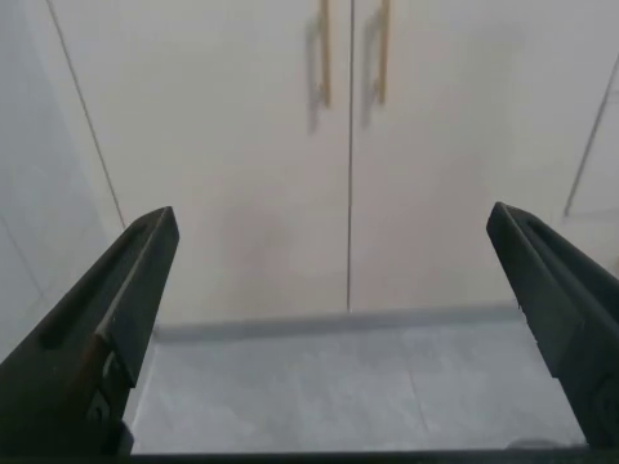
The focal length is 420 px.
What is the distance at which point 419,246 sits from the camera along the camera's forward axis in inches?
31.79

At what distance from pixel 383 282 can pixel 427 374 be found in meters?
0.23

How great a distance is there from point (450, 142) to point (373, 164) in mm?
131

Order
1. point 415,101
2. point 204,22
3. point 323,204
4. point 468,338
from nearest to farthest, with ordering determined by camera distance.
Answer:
1. point 204,22
2. point 415,101
3. point 323,204
4. point 468,338

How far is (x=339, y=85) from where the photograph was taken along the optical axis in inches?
24.89

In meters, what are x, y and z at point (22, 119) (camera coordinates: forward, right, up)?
(0.541, -0.379, 0.149)

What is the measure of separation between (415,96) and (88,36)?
479 mm

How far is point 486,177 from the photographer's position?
2.413 ft

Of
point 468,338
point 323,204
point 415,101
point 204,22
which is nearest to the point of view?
point 204,22

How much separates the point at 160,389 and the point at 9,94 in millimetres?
619

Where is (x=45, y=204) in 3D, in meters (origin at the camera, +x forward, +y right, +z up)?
(0.578, -0.371, 0.039)

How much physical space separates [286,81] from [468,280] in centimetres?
54.1

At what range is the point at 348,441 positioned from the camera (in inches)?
30.52

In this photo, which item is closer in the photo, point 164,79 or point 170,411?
point 164,79

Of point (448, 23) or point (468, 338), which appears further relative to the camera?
point (468, 338)

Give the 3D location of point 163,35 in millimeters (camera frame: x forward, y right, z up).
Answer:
(576, -204, 273)

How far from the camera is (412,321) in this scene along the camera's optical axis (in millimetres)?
990

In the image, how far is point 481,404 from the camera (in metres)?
0.83

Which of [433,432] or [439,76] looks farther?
[433,432]

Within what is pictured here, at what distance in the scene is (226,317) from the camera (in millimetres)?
865

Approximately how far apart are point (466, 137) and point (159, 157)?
50.1 centimetres

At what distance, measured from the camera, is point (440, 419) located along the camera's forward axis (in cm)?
80.4

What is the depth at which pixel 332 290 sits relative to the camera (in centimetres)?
85.3
